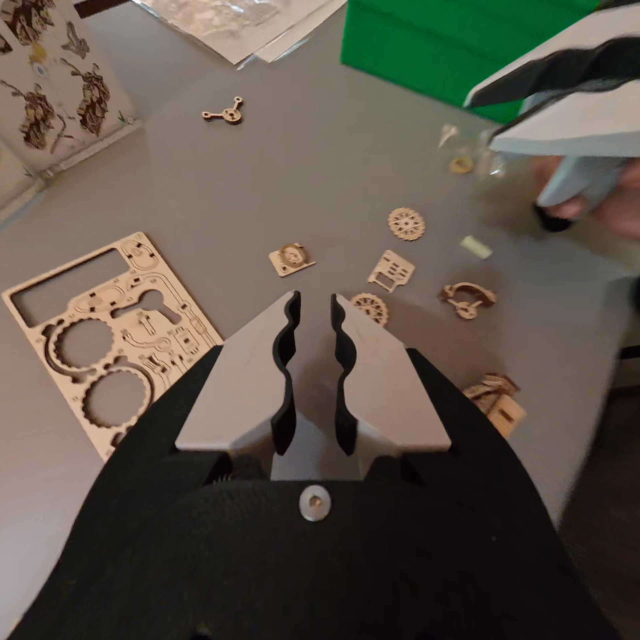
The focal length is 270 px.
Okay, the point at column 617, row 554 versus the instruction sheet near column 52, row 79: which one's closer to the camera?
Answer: point at column 617, row 554
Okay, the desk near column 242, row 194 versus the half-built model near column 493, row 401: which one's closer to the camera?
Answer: half-built model
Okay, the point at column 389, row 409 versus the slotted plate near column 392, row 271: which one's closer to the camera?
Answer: point at column 389, row 409
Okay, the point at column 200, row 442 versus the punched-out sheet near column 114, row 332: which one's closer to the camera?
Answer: point at column 200, row 442
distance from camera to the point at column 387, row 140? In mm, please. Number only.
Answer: 275
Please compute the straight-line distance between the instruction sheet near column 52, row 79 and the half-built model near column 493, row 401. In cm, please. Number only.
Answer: 35.3
